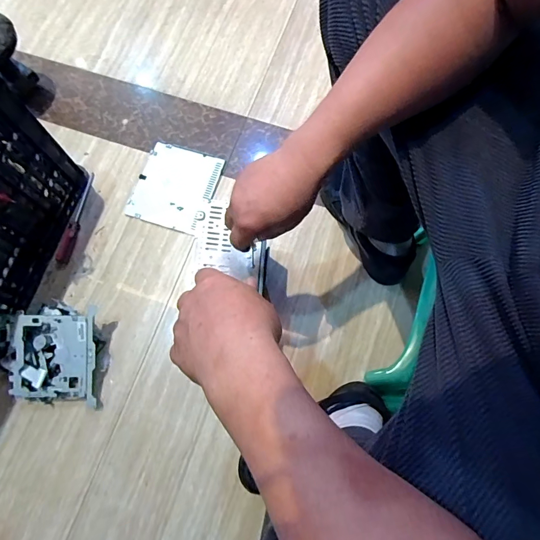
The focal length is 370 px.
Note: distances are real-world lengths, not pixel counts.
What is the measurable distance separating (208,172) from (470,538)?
2.390 ft

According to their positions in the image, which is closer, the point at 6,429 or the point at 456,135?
the point at 456,135

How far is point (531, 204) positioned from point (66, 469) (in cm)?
78.0

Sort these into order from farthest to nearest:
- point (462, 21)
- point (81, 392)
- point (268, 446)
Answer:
point (81, 392) > point (462, 21) > point (268, 446)

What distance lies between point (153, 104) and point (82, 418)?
26.25 inches

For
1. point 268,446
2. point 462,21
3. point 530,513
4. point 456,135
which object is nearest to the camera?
point 268,446

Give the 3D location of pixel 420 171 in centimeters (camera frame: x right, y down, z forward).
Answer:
(15.7, -10.3, 38.8)

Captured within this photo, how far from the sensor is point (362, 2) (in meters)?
0.39

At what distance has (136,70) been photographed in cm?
85.3

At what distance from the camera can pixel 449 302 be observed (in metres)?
0.34

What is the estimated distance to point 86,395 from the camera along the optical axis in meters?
0.65

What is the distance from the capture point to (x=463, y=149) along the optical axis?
0.36m

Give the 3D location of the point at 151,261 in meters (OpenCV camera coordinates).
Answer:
(-0.235, -0.017, 0.733)

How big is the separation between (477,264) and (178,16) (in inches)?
36.55

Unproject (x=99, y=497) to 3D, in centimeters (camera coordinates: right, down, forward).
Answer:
(-29.2, 39.0, 63.5)

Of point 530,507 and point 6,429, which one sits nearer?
point 530,507

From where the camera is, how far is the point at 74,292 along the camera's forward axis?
2.358 feet

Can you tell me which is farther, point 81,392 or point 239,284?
point 81,392

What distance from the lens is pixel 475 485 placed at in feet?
0.86

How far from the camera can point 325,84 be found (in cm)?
85.0

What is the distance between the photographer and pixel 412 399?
317mm

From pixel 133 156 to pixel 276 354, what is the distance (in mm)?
698

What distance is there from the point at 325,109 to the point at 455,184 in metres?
0.15
